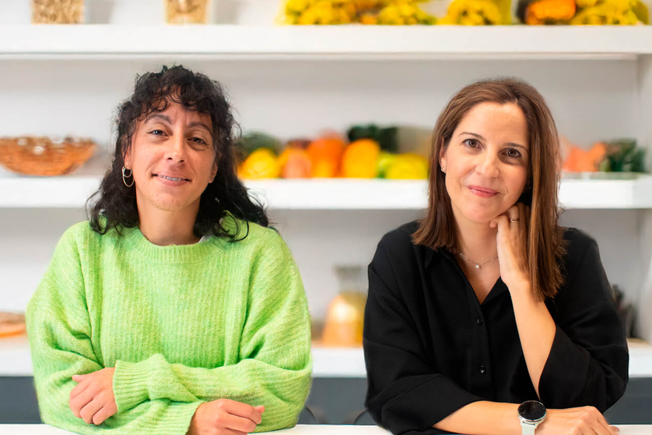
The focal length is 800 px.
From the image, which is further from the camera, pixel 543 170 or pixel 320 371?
pixel 320 371

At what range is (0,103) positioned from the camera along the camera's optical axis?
2.79 m

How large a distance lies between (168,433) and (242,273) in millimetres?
370

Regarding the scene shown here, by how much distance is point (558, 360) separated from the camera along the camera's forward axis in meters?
1.41

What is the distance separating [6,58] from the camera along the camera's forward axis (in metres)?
2.72

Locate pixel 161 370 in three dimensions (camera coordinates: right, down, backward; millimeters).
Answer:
(-276, 257, -1343)

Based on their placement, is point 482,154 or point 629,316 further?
point 629,316

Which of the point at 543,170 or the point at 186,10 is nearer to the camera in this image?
the point at 543,170

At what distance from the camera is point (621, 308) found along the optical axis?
104 inches

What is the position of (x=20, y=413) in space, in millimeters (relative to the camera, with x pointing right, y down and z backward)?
(-958, 616, -2518)

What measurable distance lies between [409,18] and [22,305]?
1.66 m

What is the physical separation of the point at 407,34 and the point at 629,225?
104 centimetres

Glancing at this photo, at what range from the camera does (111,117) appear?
2.73 metres

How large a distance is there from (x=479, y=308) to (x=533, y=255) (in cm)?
15

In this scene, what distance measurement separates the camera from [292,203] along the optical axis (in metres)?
2.48

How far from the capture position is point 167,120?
4.99 feet

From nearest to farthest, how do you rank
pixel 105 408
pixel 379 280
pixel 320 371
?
pixel 105 408
pixel 379 280
pixel 320 371

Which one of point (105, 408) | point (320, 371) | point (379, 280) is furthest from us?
point (320, 371)

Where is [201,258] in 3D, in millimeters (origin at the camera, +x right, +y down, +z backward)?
(-238, 78, -1540)

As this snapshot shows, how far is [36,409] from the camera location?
2517 mm

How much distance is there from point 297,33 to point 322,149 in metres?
0.39

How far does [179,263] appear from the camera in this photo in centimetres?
153

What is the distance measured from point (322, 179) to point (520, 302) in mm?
1200
